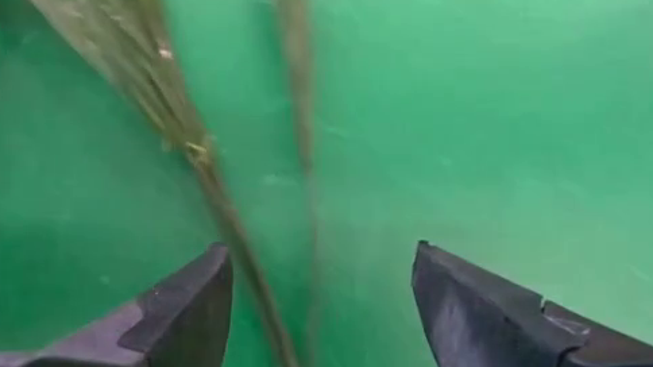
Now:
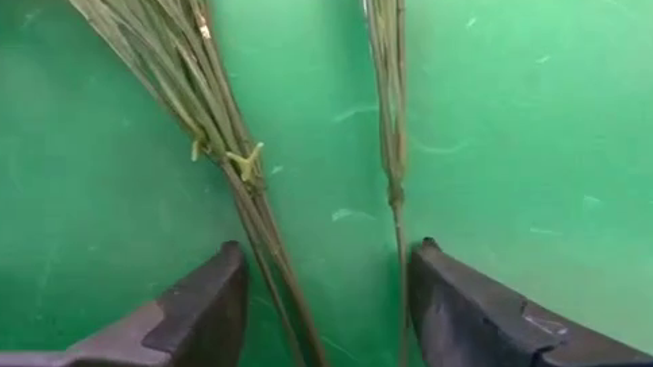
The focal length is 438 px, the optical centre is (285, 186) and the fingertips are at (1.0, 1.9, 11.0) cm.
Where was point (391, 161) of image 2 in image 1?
[303, 147]
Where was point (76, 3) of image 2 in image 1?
[71, 41]
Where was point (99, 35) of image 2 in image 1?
[88, 65]
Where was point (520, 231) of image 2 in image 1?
[412, 195]
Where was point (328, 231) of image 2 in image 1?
[265, 192]
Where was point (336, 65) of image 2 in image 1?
[267, 70]
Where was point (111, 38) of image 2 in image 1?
[99, 67]
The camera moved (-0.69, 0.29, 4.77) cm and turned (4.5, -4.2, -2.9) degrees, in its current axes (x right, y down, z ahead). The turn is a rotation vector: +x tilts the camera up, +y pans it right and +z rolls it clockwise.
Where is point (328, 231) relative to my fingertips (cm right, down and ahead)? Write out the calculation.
Match in image 1: (265, 192)
Lens distortion: small
Without the rotation = (265, 192) rotated by (-4.5, 4.2, 2.9) degrees = (296, 226)
Disparity in x = 296 - 328 = -32 px
Pixels from centre = 296 - 285 = 11 px
Depth = (focal length * move right - pixels from centre * move ahead) / disparity = (438 * (-0.69) - 11 * 4.77) / (-32) = (-302.22 - 52.47) / (-32) = -354.69 / (-32) = 11.1 cm
Right of the camera = (x - centre x) * depth / focal length = (328 - 285) * 11.1 / 438 = 1.1 cm
Down from the camera = (y - centre y) * depth / focal length = (231 - 186) * 11.1 / 438 = 1.1 cm
Offset = (right, down, depth) - fingertips = (1.1, 1.1, 11.1) - (1.0, 1.9, 11.0) = (0.1, -0.8, 0.1) cm
Between the fingers? yes
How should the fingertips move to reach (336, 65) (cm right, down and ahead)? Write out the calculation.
Match in image 1: (267, 70)
Lens distortion: small
Without the rotation = (267, 70) rotated by (-4.5, 4.2, 2.9) degrees = (304, 106)
Disparity in y = 106 - 65 = 41 px
Pixels from centre = 106 - 186 = -80 px
Depth = (focal length * move down - pixels from centre * move ahead) / disparity = (438 * 0.29 - (-80) * 4.77) / 41 = (127.02 - (-381.6)) / 41 = 508.62 / 41 = 12.4 cm
Right of the camera = (x - centre x) * depth / focal length = (336 - 285) * 12.4 / 438 = 1.4 cm
Down from the camera = (y - centre y) * depth / focal length = (65 - 186) * 12.4 / 438 = -3.4 cm
Offset = (right, down, depth) - fingertips = (1.4, -3.4, 12.4) - (1.0, 1.9, 11.0) = (0.4, -5.3, 1.4) cm
Between the fingers? no
